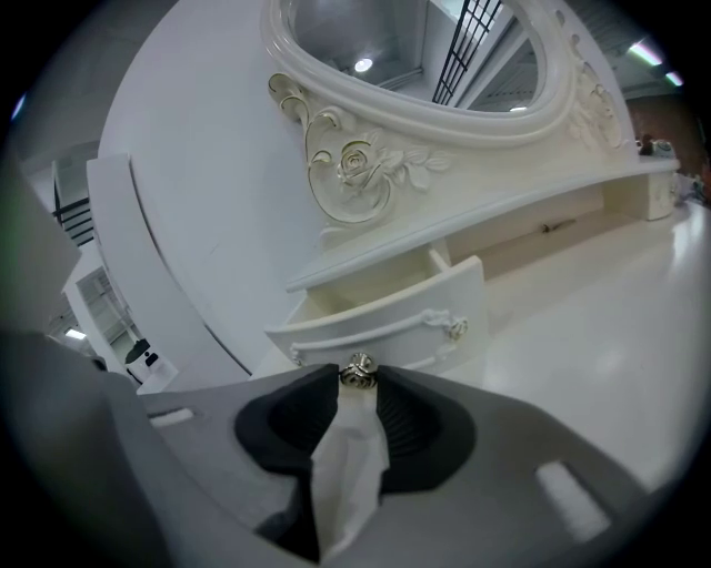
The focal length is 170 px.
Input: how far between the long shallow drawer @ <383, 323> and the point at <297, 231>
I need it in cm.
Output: I'd say 30 centimeters.
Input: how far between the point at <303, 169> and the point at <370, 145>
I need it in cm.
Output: I'd say 14 centimeters.
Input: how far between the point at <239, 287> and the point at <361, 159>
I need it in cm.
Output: I'd say 48 centimeters.
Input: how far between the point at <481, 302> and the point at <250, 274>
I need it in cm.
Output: I'd say 49 centimeters.
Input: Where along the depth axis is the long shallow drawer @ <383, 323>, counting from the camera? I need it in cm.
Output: Maybe 10 centimeters.
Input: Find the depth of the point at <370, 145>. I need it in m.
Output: Roughly 0.19 meters.
